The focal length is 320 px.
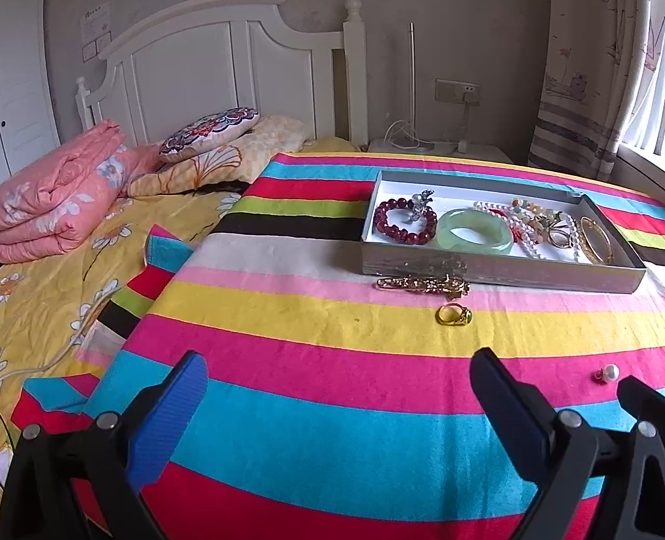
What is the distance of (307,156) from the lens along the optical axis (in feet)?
1.770

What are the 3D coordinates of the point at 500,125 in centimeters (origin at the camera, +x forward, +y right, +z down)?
(103.4, 65.7, -56.3)

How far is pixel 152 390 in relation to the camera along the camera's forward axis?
0.081 meters

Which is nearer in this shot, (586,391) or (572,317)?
(586,391)

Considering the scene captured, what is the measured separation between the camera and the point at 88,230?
0.740m

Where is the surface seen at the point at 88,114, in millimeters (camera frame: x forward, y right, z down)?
(1231, -1369, -858)

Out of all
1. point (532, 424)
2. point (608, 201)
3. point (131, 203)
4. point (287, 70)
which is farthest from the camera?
point (287, 70)

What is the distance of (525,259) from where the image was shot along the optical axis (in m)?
0.224

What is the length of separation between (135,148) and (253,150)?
675mm

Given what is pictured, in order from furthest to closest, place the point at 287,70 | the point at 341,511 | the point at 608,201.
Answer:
the point at 287,70
the point at 608,201
the point at 341,511

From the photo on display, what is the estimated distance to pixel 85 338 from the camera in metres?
0.422

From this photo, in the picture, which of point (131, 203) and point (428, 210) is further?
point (131, 203)

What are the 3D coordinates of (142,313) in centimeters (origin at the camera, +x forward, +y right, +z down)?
(46.8, -32.2, 7.4)

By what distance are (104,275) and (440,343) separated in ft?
2.252

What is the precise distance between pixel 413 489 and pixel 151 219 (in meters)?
0.885

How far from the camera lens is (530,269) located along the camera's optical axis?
22.9 centimetres

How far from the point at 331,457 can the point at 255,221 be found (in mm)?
275

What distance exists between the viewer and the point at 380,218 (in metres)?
0.321

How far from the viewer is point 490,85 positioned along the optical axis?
3.120 feet

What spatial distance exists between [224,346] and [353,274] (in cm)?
12.2

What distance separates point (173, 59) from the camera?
103.8 centimetres

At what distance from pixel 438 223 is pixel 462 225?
4.3 cm

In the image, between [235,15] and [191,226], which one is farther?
[235,15]
